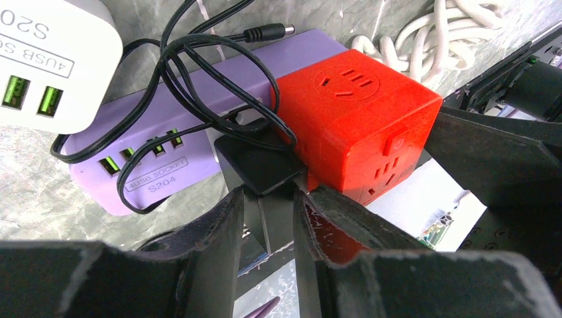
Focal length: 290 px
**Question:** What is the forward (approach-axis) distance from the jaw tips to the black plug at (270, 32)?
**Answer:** 71 mm

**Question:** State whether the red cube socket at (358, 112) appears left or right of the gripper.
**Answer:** Right

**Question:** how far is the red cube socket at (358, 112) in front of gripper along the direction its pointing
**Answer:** 14 mm

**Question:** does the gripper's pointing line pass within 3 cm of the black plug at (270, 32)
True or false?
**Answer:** False

